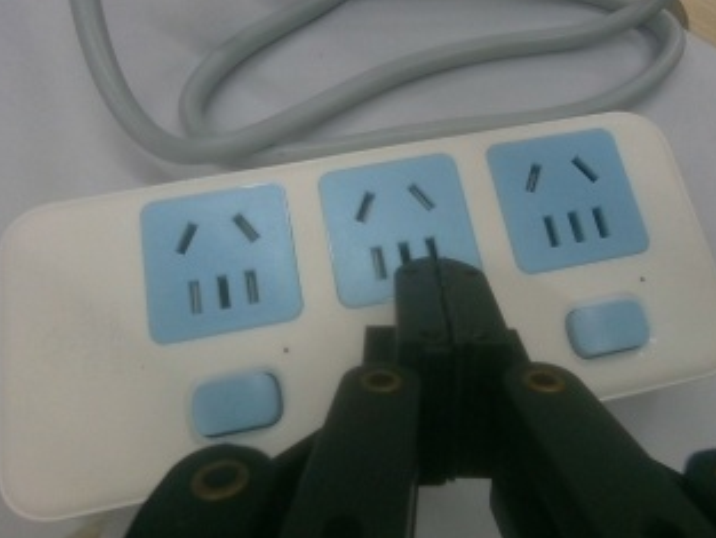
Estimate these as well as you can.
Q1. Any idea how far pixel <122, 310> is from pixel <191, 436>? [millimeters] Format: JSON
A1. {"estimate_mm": 32}

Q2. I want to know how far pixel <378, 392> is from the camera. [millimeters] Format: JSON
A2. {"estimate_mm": 68}

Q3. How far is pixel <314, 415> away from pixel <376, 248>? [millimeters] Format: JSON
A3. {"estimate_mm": 39}

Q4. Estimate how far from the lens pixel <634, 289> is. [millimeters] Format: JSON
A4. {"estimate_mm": 112}

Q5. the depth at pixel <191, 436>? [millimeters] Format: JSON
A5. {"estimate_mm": 106}

